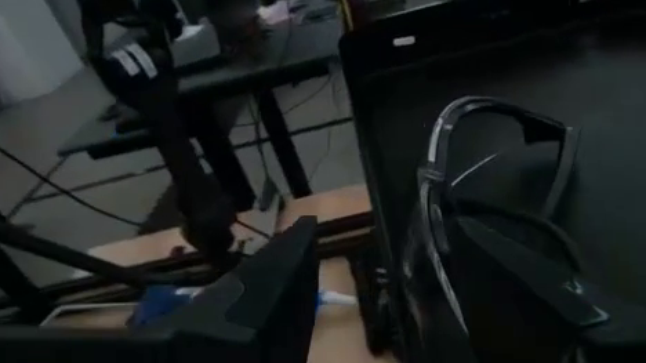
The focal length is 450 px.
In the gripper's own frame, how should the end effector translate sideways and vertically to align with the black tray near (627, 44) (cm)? 17.2 cm to the right; 2.3 cm up
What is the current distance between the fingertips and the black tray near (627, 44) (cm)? About 26.1 cm
